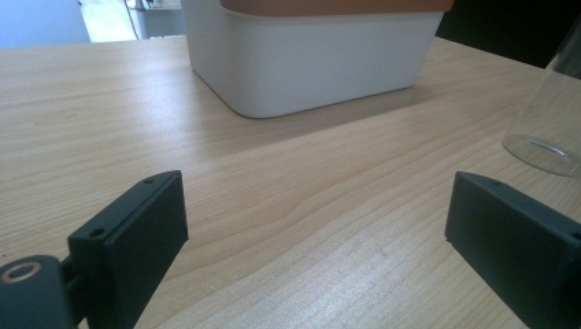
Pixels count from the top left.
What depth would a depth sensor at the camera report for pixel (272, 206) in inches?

7.1

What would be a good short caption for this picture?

Robot gripper facing a tabletop container

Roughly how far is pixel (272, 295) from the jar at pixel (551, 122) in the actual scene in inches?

9.6

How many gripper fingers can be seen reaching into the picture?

There are two gripper fingers in view.

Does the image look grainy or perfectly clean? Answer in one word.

Grainy

